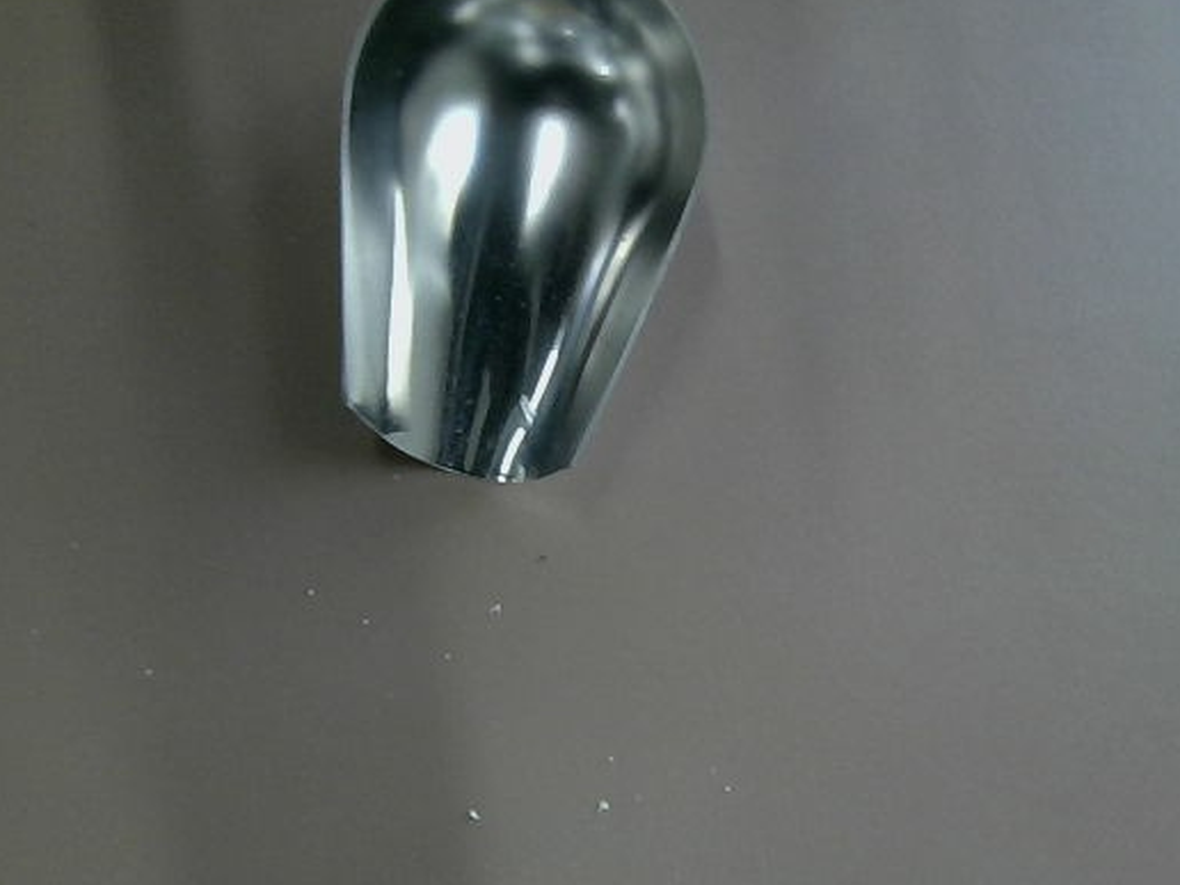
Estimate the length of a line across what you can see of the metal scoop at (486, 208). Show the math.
True size ≈ 9.4 cm
Edge pixels: (341, 208), (684, 208)
Size in the image = 684 − 341 = 343 px
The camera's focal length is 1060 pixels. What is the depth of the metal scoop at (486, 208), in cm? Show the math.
Depth = focal length × true size / size in the image = 1060 × 9.4 / 343 = 29.0 cm
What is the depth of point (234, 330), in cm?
31.7
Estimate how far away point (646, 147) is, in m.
0.293
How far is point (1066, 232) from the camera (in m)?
0.322
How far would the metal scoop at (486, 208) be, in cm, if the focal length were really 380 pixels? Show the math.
Depth = focal length × true size / size in the image = 380 × 9.4 / 343 = 10.4 cm
